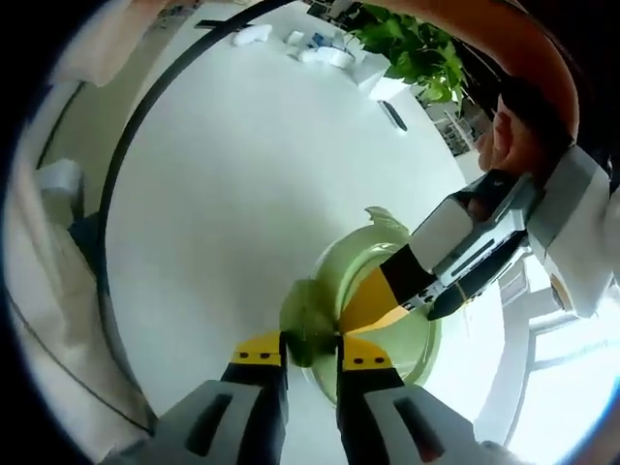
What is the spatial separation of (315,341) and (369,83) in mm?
605

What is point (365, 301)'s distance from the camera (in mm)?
105

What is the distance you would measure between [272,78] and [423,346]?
0.450 meters

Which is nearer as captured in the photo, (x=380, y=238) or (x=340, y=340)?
(x=340, y=340)

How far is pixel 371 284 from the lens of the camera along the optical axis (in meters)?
0.106

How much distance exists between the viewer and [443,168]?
0.610 meters

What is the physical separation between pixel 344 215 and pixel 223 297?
0.563ft

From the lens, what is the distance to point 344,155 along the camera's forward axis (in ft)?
0.985

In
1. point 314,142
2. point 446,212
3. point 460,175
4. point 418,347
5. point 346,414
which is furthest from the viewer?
point 460,175

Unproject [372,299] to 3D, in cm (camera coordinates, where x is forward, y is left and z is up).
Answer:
(10.2, -2.8, -3.1)

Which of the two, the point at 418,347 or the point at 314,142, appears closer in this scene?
the point at 418,347

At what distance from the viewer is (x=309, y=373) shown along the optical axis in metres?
0.106

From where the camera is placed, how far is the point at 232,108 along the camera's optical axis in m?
0.215

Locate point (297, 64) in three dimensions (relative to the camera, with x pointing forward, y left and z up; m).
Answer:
(0.343, 0.050, 0.404)

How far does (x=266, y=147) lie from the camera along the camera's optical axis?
225mm

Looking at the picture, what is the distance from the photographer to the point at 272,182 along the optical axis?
0.708ft

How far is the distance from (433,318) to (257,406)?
7.25 inches

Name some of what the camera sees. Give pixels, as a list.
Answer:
- black cable (136, 126)
- potted plant (407, 39)
